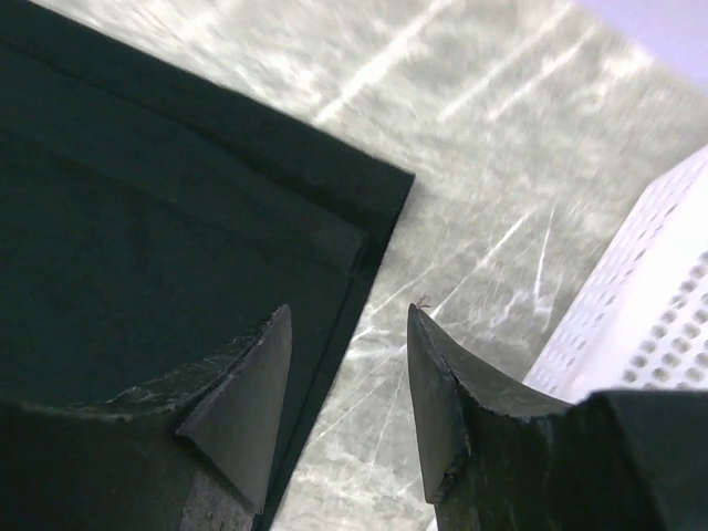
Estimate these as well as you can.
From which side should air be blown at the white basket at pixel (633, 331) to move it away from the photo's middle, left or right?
left
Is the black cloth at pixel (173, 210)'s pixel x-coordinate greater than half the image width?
no
